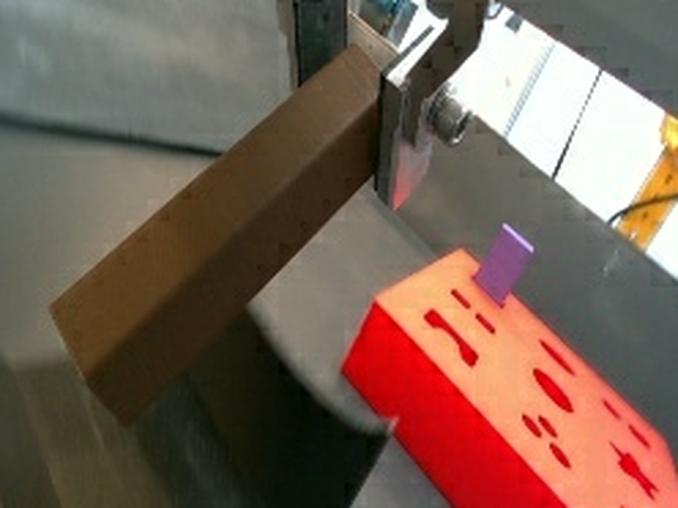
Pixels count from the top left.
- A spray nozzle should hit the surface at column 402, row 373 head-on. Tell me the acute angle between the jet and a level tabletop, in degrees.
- 1 deg
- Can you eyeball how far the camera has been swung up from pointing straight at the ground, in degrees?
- 68 deg
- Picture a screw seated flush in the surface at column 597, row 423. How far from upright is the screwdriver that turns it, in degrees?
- 2 deg
